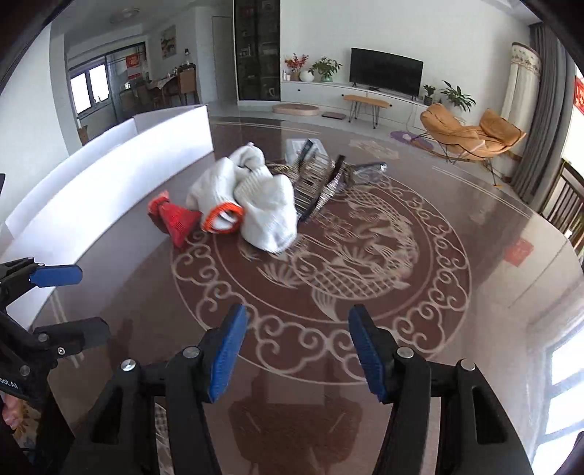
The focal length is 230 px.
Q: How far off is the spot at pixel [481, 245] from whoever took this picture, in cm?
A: Looks like 22.0 cm.
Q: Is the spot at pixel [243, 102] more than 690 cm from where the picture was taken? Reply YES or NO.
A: NO
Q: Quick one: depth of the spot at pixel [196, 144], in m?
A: Somewhere near 0.341 m.
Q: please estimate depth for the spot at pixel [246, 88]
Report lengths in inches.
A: Approximately 108.9 in.
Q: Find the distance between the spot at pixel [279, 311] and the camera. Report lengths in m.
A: It's about 0.169 m away.
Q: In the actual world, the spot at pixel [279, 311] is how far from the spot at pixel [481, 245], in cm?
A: It's about 26.8 cm.
